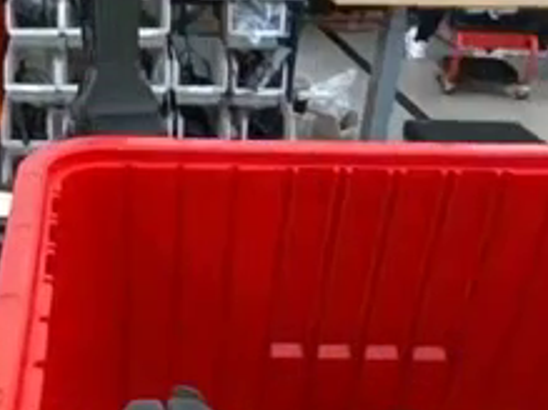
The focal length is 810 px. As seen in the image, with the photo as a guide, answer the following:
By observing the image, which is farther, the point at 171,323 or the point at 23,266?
the point at 171,323

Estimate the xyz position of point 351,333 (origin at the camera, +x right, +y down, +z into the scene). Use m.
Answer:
(0.049, 0.086, 0.554)

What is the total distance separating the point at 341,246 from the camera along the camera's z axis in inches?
20.70

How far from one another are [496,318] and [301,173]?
0.17m

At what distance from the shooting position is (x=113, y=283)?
51.4 cm

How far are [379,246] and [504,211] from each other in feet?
0.24

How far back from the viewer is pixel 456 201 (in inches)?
20.57

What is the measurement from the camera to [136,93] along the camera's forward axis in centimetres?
69.1

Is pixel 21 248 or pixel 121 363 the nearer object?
pixel 21 248

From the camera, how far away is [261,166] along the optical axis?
1.626 feet

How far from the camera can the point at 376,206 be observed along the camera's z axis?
51.7 cm

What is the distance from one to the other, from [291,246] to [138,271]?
96 millimetres

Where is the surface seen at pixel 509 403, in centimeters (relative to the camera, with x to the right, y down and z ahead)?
(15.5, 13.6, 58.7)

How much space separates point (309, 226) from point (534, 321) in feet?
0.53

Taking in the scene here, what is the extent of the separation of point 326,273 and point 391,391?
4.17 inches

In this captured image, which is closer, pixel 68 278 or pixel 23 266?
pixel 23 266

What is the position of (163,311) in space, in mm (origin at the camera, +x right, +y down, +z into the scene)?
(-72, 70, 531)

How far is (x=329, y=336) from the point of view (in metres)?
0.55

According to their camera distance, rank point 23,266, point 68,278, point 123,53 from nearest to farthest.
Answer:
1. point 23,266
2. point 68,278
3. point 123,53

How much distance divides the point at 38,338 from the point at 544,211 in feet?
1.09

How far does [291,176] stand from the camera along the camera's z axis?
499mm

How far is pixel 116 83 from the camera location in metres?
0.68

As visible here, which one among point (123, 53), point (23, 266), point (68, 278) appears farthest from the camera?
point (123, 53)
